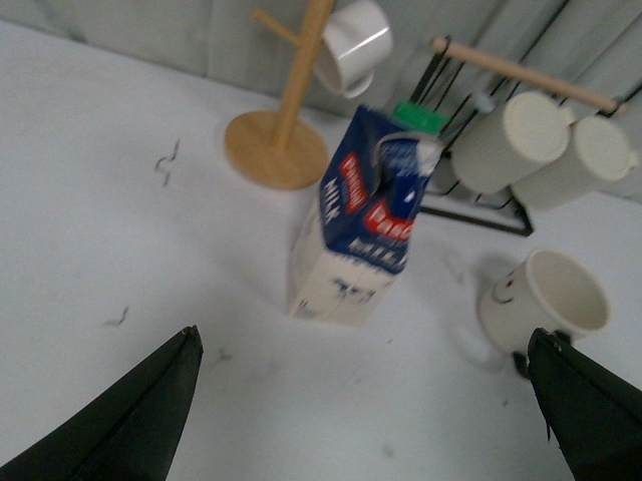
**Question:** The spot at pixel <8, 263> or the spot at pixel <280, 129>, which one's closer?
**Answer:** spot at pixel <8, 263>

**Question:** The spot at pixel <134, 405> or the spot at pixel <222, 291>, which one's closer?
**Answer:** spot at pixel <134, 405>

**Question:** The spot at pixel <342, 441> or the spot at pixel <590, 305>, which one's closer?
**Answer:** spot at pixel <342, 441>

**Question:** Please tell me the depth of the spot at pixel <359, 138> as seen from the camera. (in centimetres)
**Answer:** 25.8

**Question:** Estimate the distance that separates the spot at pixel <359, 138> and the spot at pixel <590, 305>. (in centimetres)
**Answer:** 30.0

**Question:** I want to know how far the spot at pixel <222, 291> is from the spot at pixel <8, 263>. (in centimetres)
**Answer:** 16.8

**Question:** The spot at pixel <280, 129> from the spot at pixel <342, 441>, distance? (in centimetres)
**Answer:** 31.5

